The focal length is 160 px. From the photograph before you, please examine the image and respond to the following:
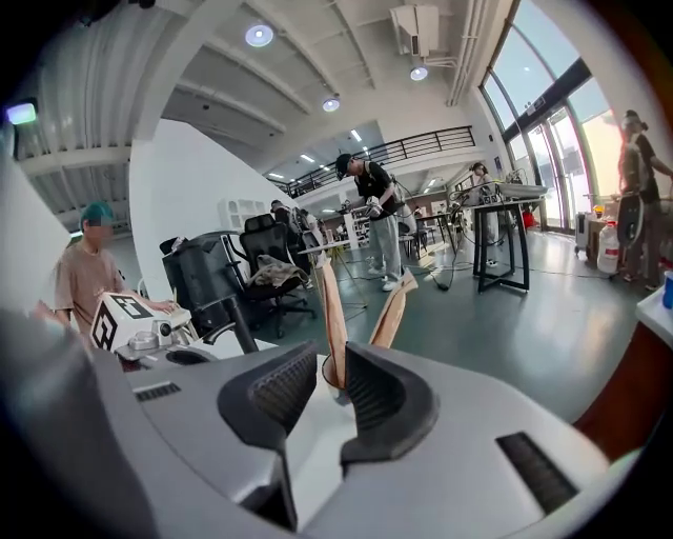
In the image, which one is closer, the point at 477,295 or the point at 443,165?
the point at 477,295

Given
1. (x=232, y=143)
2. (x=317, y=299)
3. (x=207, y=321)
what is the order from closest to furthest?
(x=207, y=321), (x=317, y=299), (x=232, y=143)

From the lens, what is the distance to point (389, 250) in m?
1.67

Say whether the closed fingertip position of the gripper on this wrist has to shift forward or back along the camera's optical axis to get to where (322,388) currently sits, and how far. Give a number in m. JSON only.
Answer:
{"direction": "forward", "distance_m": 0.123}

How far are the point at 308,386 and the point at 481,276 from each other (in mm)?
1615

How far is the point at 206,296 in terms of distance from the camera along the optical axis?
4.027ft

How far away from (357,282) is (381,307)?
0.85 meters

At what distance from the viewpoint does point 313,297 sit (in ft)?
6.61

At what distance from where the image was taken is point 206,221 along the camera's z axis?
2.24 meters

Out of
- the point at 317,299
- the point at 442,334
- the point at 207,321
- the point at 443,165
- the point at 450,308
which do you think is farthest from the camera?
the point at 443,165

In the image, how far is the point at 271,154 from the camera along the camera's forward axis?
6328 mm

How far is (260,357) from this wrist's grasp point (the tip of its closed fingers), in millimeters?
45

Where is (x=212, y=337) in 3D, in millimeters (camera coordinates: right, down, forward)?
(-247, 147, 261)

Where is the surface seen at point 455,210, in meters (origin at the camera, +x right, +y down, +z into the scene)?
(1.122, -0.511, 1.215)

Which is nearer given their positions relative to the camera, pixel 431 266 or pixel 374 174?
pixel 374 174

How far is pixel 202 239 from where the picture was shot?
3.937ft

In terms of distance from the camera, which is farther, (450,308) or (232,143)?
(232,143)

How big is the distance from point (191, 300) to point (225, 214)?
1835mm

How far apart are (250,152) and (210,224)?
615.3cm

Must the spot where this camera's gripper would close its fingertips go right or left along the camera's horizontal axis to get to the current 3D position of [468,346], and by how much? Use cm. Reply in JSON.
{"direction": "right", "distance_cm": 76.7}

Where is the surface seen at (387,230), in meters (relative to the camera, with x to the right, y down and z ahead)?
(0.558, -0.371, 1.599)

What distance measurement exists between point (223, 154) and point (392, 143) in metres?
5.22

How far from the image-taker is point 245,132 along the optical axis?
191.19 inches

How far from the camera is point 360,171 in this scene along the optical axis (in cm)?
142.9

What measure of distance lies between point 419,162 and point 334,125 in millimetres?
3566

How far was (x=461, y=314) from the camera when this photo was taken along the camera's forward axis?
0.96 metres

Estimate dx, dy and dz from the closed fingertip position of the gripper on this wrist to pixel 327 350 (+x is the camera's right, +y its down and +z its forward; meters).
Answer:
(-0.040, 0.539, 0.927)
